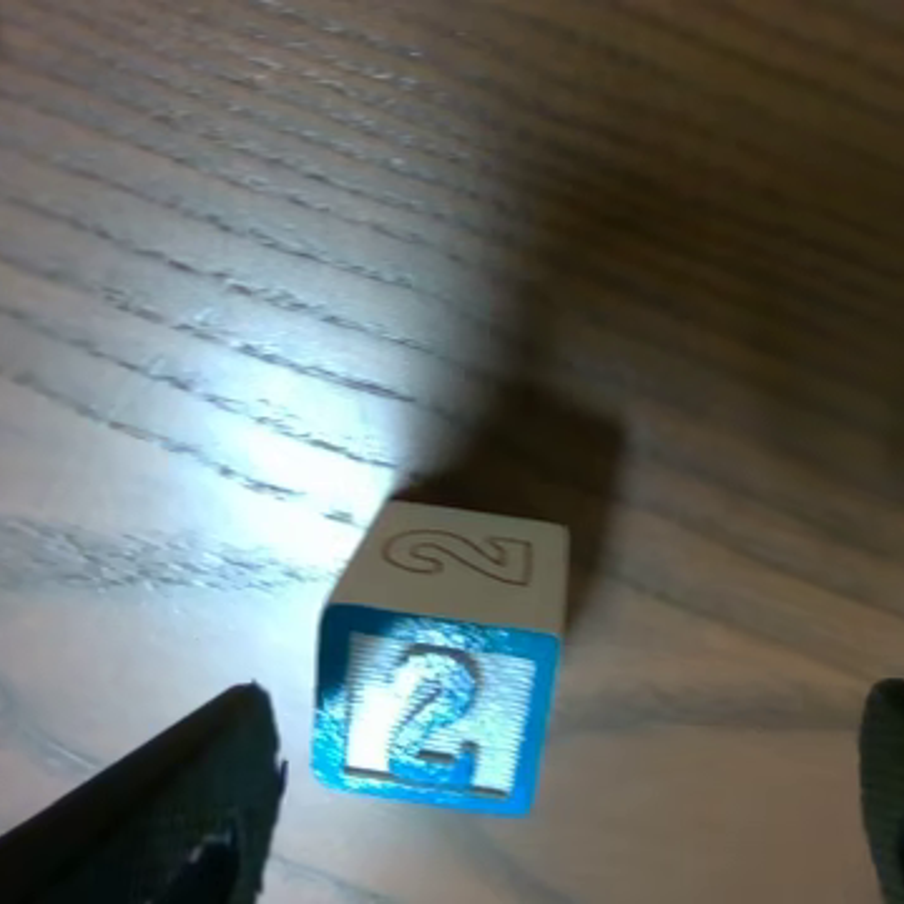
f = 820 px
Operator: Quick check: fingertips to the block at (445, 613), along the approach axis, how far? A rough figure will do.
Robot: Estimated 0.01 m.
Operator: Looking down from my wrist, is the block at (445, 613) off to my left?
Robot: yes
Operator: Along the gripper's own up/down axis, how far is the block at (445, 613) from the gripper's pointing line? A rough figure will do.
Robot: 0.01 m up.
